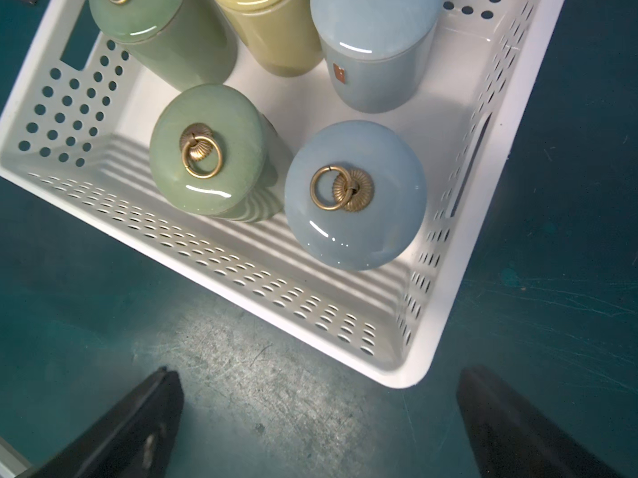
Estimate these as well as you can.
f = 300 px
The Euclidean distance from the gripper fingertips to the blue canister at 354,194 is 0.09 meters.
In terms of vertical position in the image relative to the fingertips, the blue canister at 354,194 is further up.
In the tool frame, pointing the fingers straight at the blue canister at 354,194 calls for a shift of 0.02 meters to the right and 0.03 meters up.
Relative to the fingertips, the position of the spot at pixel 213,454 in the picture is lower.
